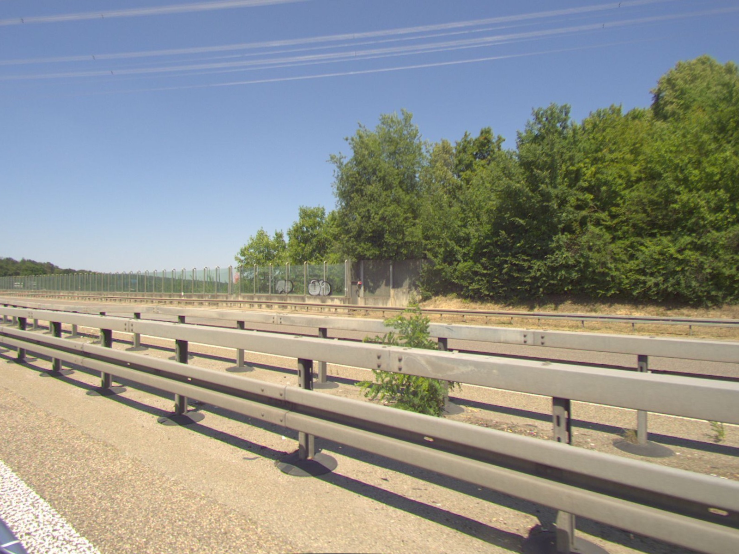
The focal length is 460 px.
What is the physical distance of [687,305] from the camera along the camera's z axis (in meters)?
23.6

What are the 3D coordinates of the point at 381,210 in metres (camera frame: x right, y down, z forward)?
(0.75, -4.39, 31.42)

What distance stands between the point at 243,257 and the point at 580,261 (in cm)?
2964

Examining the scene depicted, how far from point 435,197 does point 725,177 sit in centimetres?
1661

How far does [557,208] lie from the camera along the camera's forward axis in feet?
82.4

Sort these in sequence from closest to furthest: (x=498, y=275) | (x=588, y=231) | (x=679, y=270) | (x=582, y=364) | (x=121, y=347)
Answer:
(x=582, y=364), (x=121, y=347), (x=679, y=270), (x=588, y=231), (x=498, y=275)

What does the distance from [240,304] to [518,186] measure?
23.2 m

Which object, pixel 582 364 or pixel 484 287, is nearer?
pixel 582 364

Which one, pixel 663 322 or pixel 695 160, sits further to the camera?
pixel 695 160

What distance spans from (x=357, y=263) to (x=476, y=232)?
349 inches

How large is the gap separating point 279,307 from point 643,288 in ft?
74.9

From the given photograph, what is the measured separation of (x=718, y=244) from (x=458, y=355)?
59.7 ft

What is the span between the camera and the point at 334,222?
125 ft

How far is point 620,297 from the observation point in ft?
82.9

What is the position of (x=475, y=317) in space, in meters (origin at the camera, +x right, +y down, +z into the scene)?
(5.56, 2.09, 24.91)

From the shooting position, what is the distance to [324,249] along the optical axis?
4053cm

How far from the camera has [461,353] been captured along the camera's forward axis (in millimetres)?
11377

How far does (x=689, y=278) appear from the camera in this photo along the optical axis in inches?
914

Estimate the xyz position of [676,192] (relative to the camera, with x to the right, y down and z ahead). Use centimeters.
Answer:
(1512, -408, 2387)

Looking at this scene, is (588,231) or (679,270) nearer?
(679,270)

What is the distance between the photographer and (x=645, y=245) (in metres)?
25.3

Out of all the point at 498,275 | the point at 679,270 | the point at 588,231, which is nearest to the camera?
the point at 679,270

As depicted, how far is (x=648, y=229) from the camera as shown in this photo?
25.1 meters
